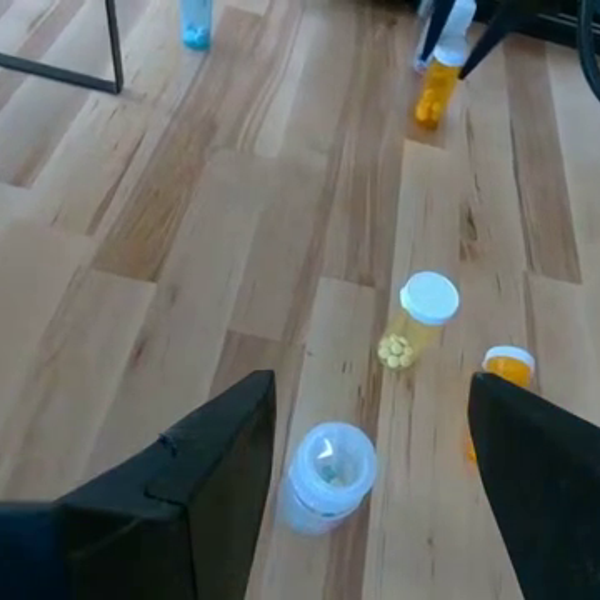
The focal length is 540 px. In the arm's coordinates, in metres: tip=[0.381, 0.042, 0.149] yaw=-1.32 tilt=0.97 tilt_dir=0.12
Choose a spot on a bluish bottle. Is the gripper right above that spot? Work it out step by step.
Bluish bottle: pixel (330, 464)
Going straight down, the gripper lands at: (289, 552)
Offset right in the image ≈ 0.009 m
Offset up in the image ≈ 0.023 m
Image right, in the arm's axes = (cos(yaw), sin(yaw)) = (cos(-1.32), sin(-1.32)) = (0.248, -0.969)
Image up, in the arm's axes = (-sin(yaw), cos(yaw)) = (0.969, 0.248)
Move = offset right × image right + offset up × image up = 0.009 × (0.248, -0.969) + 0.023 × (0.969, 0.248) = (0.025, -0.003) m
Target = tip + move = (0.381, 0.042) + (0.025, -0.003) = (0.406, 0.039) m
Distance to move = √(0.025² + (-0.003)²) = 0.025 m
Lined up (within 0.02 m)? 0.025 ≥ 0.02, so no
